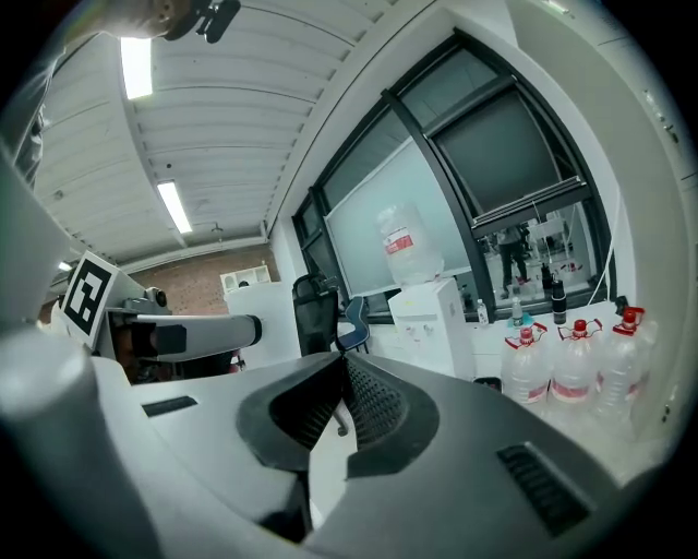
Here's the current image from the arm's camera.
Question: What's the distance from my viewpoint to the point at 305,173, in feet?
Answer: 6.8 feet

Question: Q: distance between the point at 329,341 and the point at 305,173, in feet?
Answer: 7.1 feet

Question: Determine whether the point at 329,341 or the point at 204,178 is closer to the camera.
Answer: the point at 329,341

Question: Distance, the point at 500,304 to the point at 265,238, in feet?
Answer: 13.7 feet

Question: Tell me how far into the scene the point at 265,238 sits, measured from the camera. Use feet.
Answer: 11.7 feet

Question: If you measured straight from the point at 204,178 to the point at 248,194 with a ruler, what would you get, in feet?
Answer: 2.6 feet

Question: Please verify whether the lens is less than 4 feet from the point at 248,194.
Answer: no

